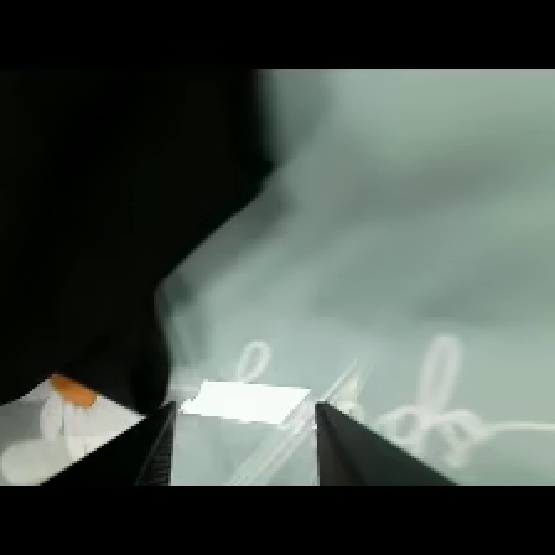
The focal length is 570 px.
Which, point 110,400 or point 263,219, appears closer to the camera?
point 263,219

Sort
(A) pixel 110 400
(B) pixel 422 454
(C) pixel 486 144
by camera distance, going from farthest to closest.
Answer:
1. (A) pixel 110 400
2. (B) pixel 422 454
3. (C) pixel 486 144

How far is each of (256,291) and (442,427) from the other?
0.249 ft

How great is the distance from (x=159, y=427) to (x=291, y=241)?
0.07 meters

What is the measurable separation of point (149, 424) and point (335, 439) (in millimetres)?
55

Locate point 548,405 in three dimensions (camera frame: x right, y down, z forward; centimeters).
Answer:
(8.6, 2.7, 15.9)

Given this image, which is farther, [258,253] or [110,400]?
[110,400]

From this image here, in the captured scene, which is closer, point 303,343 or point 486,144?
point 486,144

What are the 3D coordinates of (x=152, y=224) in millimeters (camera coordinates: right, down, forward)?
(-33, -32, 213)

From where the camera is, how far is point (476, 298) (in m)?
0.16

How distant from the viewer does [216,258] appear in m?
0.20

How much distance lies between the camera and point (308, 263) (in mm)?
183

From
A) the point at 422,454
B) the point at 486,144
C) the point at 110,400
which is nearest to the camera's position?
the point at 486,144

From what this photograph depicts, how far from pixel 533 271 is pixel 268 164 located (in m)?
0.08

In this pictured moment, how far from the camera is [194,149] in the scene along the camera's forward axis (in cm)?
18.9

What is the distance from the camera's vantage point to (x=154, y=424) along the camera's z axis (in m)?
0.17

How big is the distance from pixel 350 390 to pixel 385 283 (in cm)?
4.4

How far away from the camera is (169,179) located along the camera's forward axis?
0.656ft

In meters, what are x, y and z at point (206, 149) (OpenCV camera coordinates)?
(-0.011, -0.052, 0.186)

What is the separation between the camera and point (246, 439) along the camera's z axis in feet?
0.78

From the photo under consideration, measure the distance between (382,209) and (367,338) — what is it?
43mm

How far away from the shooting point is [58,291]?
25.2cm

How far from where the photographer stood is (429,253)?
158 mm
